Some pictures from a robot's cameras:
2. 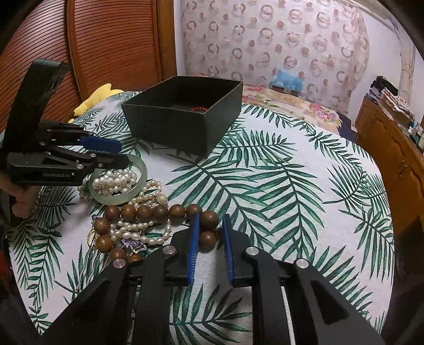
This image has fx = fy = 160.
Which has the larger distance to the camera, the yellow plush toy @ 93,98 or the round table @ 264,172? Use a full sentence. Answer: In this photo, of the yellow plush toy @ 93,98 and the round table @ 264,172, the more distant one is the yellow plush toy.
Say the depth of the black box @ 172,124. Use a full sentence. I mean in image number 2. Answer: The distance from the camera to the black box @ 172,124 is 167 mm.
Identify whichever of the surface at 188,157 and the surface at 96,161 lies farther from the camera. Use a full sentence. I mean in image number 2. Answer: In terms of distance to the camera, between the surface at 188,157 and the surface at 96,161 the larger belongs to the surface at 188,157.
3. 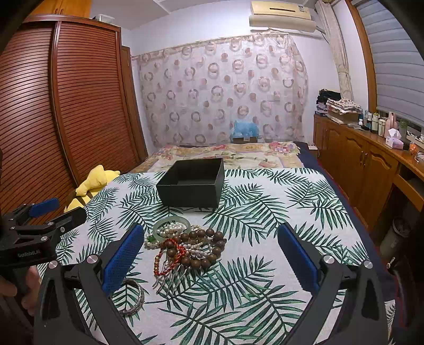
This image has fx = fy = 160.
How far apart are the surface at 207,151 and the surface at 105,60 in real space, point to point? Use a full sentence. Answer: As the crow flies, the surface at 207,151 to the surface at 105,60 is 1270 mm.
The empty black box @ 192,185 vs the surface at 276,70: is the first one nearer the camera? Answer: yes
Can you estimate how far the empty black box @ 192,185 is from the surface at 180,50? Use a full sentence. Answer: A string stretched from the surface at 180,50 to the empty black box @ 192,185 would measure 2252 mm.
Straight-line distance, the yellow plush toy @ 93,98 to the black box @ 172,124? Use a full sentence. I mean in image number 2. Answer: The vector from the yellow plush toy @ 93,98 to the black box @ 172,124 has a length of 659 mm.
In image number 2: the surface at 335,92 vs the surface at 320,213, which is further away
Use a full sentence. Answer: Of the surface at 335,92 and the surface at 320,213, the one with the larger depth is the surface at 335,92.
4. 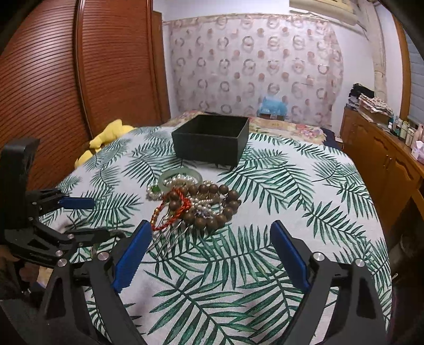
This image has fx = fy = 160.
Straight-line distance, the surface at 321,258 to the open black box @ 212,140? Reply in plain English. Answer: Straight-line distance, the surface at 321,258 to the open black box @ 212,140: 243 mm.
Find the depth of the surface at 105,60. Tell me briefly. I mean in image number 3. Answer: The depth of the surface at 105,60 is 851 mm.
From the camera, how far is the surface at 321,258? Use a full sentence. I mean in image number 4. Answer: From the lens, the surface at 321,258 is about 63 mm away.
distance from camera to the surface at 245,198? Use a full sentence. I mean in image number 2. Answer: From where the picture was taken, the surface at 245,198 is about 149 mm away.
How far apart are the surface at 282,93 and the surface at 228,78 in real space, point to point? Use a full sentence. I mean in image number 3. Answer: The 3D distance between the surface at 282,93 and the surface at 228,78 comes to 730 mm.
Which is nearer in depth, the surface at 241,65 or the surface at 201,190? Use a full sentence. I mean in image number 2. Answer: Weighing the surface at 241,65 against the surface at 201,190 for camera distance, the nearer is the surface at 201,190.
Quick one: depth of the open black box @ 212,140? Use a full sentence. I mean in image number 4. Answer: In camera coordinates, the open black box @ 212,140 has a depth of 275 mm.
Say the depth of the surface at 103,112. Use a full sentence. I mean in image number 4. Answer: The estimated depth of the surface at 103,112 from the camera is 834 mm.
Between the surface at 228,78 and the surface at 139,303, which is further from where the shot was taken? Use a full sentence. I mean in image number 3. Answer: Between the surface at 139,303 and the surface at 228,78, the one lying at greater depth is the surface at 228,78.
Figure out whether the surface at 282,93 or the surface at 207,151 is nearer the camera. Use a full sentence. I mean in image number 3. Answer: Comparing how far the surface at 207,151 and the surface at 282,93 are from the camera, the nearer is the surface at 207,151.
